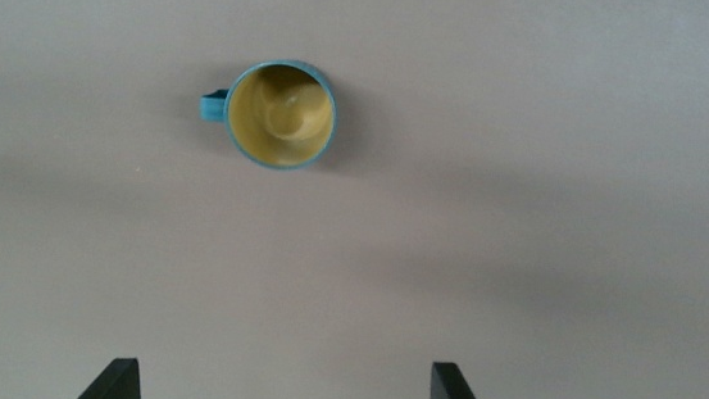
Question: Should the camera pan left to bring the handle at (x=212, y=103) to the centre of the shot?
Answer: yes

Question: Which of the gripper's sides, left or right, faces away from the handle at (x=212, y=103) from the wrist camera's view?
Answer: right

